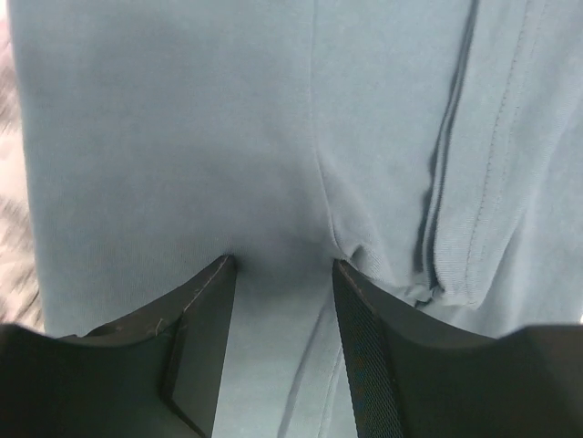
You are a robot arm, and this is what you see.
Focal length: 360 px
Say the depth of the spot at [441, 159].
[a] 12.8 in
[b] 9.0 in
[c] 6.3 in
[c]
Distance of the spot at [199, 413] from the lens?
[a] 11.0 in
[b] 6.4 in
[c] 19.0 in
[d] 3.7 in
[d]
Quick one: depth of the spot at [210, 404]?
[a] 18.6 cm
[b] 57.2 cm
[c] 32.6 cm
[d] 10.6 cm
[d]
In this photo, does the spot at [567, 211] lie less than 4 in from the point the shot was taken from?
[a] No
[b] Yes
[a]
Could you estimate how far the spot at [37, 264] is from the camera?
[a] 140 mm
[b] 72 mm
[a]
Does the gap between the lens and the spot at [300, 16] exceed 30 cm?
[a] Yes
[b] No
[b]
